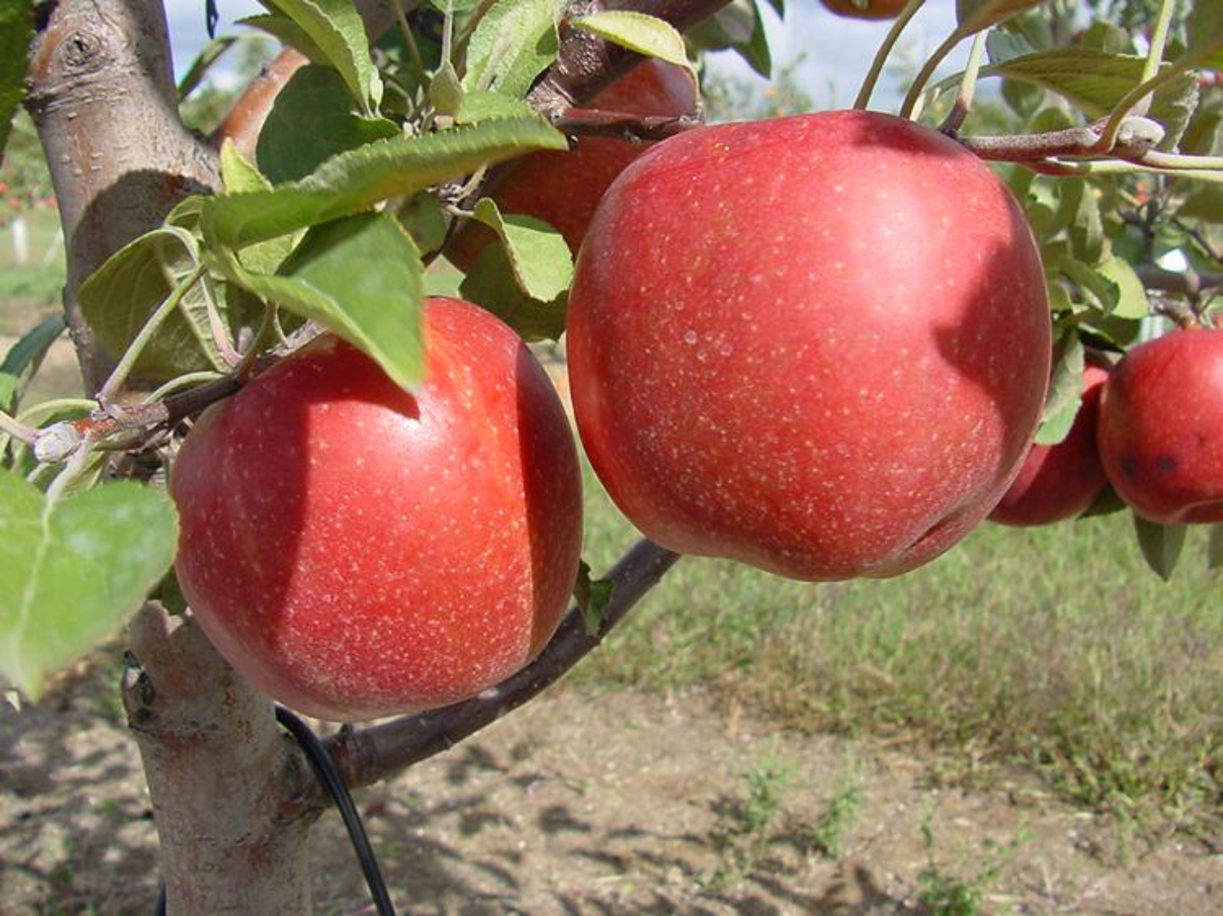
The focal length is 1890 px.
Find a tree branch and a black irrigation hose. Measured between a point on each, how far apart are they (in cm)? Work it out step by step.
Tree branch: at (499, 700), depth ≈ 51.2 cm
Black irrigation hose: at (341, 804), depth ≈ 47.3 cm
Difference in the image plane ≈ 4.3 cm
Depth difference = 51.2 − 47.3 = 3.9 cm
Distance = √(difference in the image plane² + depth difference²) = √(4.3² + 3.9²) = 5.8 cm
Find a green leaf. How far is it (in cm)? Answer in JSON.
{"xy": [370, 180], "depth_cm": 30.2}
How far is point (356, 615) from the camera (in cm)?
35.3
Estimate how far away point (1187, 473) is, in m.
0.509
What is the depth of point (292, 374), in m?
0.353
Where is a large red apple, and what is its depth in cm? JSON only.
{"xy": [809, 343], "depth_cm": 33.4}
